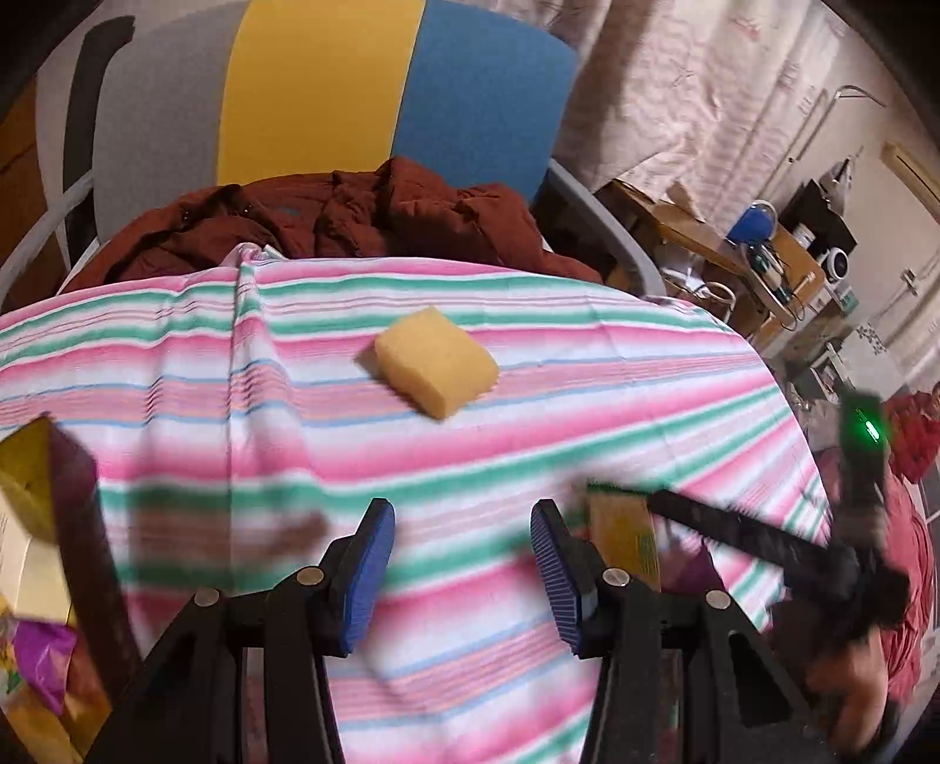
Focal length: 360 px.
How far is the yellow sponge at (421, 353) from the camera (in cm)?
23.6
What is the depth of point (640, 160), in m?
0.69
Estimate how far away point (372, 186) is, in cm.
54.4
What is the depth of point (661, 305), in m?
0.42
